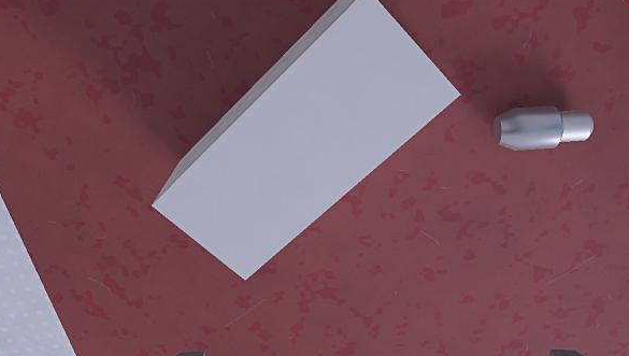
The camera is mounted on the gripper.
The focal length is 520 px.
- From where this photo was taken, how far away is pixel (467, 95)? Answer in a sentence.
- Pixel (467, 95) sits 21.0 cm from the camera.
- What's the z-distance of pixel (490, 299) from the camera? Answer in a sentence.
- The estimated depth of pixel (490, 299) from the camera is 25.2 cm.
- Work out how far the plug at pixel (541, 127) is from the camera's viewpoint. Answer in a sentence.
- The camera sees the plug at pixel (541, 127) at a depth of 19.9 cm.
